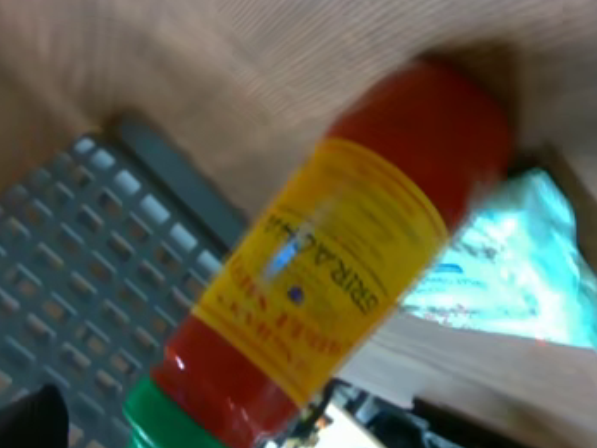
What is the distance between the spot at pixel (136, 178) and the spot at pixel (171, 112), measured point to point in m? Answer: 0.085 m.
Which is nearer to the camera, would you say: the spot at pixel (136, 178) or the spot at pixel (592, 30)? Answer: The spot at pixel (592, 30).
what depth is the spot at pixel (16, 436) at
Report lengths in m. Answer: 0.083 m.
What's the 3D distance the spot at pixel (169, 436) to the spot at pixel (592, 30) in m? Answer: 0.160 m.
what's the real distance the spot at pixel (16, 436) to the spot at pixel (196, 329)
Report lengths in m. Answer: 0.085 m.
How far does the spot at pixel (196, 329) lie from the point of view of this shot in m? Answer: 0.167 m.
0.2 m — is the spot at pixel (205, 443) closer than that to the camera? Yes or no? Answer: Yes.
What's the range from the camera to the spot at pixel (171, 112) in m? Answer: 0.444 m.
